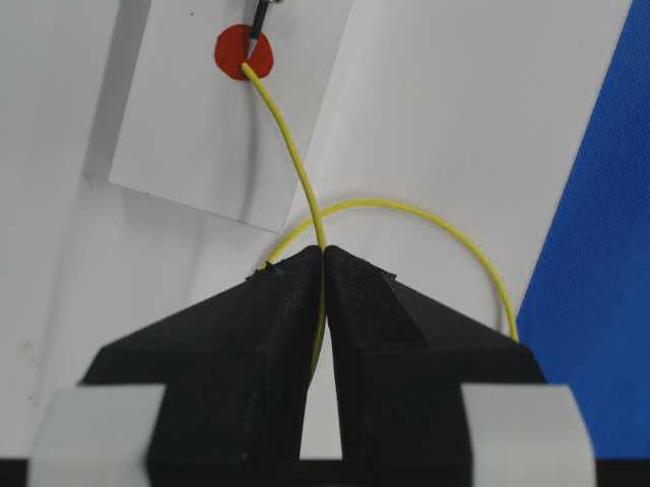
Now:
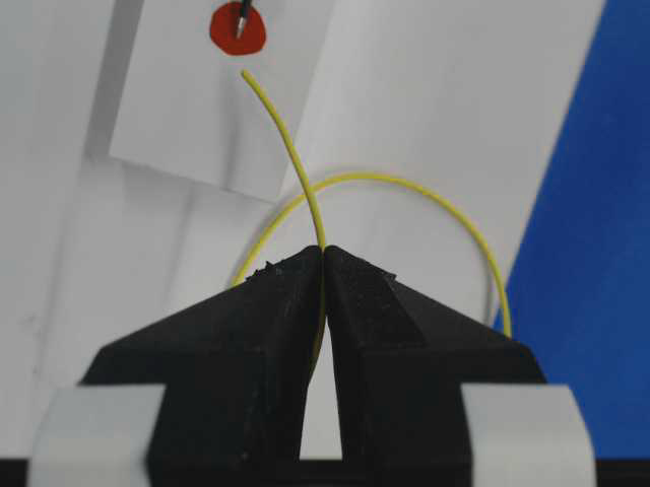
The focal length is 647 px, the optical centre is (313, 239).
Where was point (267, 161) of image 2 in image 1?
[273, 190]
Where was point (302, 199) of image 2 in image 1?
[309, 223]
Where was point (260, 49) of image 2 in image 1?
[267, 74]
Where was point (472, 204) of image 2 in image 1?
[485, 232]
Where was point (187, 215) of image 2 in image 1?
[189, 240]
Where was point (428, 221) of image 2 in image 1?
[438, 249]
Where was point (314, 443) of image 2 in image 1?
hidden
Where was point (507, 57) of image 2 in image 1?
[524, 81]
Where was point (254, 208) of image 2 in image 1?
[259, 234]
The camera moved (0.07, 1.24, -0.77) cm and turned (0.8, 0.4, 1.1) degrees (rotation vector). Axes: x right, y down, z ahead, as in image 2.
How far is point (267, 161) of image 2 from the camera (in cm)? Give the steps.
Same point in image 1: (273, 190)
Lens distortion: small
Without the rotation = (273, 190) rotated by (-0.8, -0.4, -1.1) degrees = (268, 200)
Parallax in y = 200 − 161 = 39 px
Pixels from centre = 200 − 239 = -39 px
Depth = (focal length × move down − pixels from centre × move ahead) / parallax = (647 × 1.24 − (-39) × (-0.77)) / 39 = (802.28 − 30.03) / 39 = 772.25 / 39 = 19.8 cm
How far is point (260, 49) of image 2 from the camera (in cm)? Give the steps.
Same point in image 1: (267, 74)
Lens distortion: small
Without the rotation = (267, 74) rotated by (-0.8, -0.4, -1.1) degrees = (260, 84)
Parallax in y = 84 − 49 = 35 px
Pixels from centre = 84 − 239 = -155 px
Depth = (focal length × move down − pixels from centre × move ahead) / parallax = (647 × 1.24 − (-155) × (-0.77)) / 35 = (802.28 − 119.35) / 35 = 682.93 / 35 = 19.5 cm
